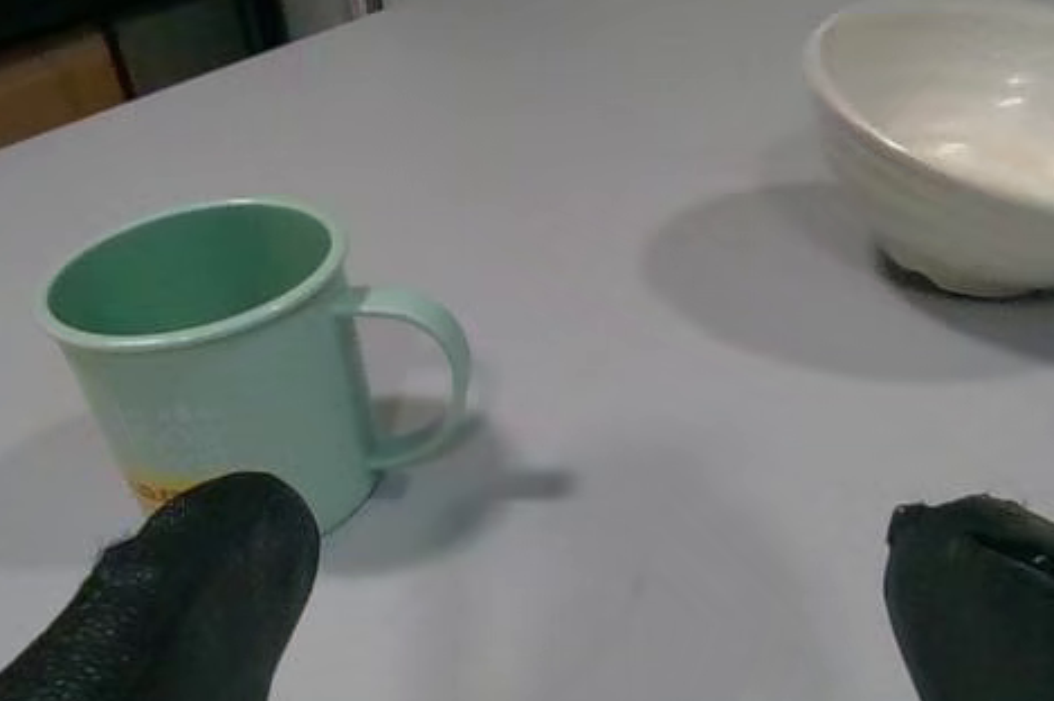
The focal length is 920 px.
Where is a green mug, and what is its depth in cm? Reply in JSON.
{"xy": [228, 378], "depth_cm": 21.7}
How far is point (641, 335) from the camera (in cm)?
32.4
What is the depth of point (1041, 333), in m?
0.308
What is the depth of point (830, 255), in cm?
35.6
